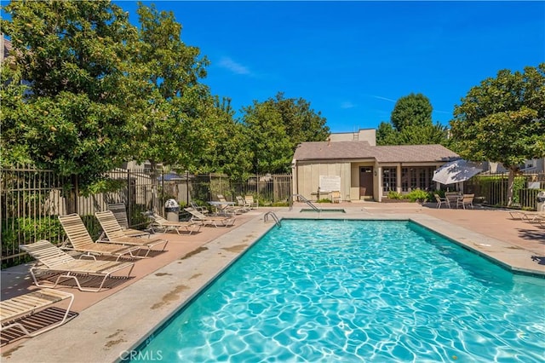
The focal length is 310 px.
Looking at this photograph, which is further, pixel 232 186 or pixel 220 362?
pixel 232 186

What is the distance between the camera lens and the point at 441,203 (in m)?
21.8

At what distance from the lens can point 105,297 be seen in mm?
5129

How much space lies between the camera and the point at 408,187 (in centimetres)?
2595

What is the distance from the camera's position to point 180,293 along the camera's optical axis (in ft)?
17.6

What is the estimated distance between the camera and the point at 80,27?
7.70 metres

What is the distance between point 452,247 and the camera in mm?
9750

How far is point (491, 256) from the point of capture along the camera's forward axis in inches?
306

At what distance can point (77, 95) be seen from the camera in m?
7.09

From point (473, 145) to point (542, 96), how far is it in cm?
416

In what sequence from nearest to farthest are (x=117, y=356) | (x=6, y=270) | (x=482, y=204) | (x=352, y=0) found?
(x=117, y=356)
(x=6, y=270)
(x=352, y=0)
(x=482, y=204)

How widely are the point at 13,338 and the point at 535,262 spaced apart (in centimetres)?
1002

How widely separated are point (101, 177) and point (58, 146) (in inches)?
51.3

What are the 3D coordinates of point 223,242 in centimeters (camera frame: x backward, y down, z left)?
(-999, 198, 159)

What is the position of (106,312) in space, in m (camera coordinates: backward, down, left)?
(-4.55, 1.94, 2.45)

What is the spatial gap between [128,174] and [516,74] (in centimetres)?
2179

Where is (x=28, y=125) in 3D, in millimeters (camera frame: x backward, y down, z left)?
(-6637, -1206, 5275)

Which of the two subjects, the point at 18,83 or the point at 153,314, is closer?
the point at 153,314

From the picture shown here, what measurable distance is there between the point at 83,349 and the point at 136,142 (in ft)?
23.5

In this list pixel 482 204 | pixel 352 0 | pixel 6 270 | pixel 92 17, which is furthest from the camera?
pixel 482 204

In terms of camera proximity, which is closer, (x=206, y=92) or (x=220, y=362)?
(x=220, y=362)

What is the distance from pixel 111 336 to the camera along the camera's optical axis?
3.86m

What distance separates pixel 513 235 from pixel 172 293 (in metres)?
11.4
